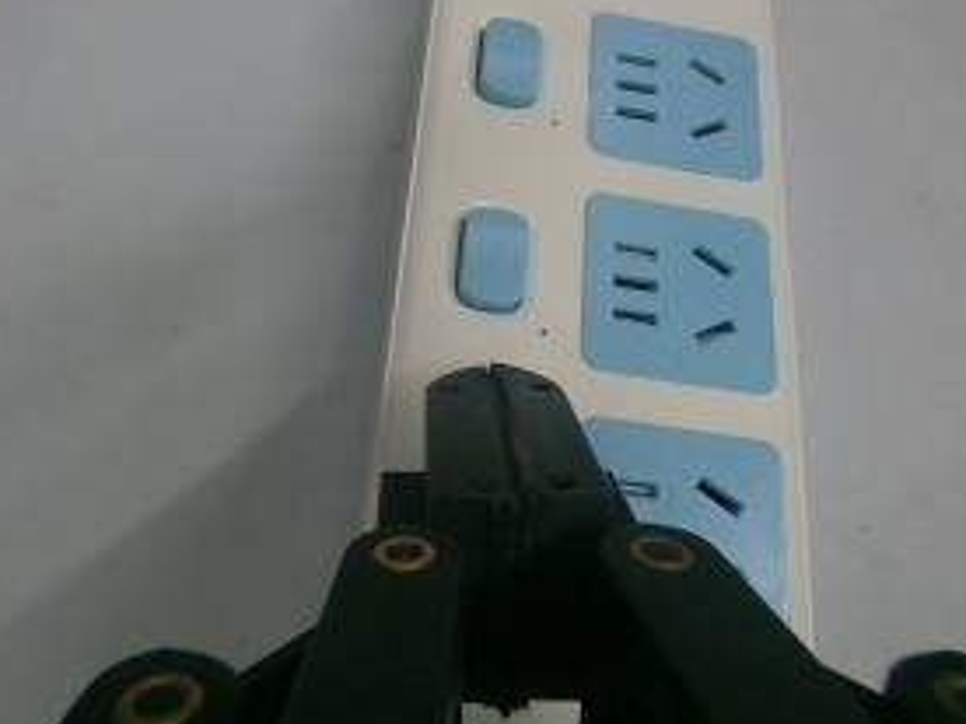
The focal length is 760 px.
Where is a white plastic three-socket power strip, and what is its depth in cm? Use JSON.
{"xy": [603, 225], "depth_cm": 13.8}
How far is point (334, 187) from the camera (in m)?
0.165
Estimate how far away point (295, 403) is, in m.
0.149
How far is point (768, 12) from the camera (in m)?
0.159
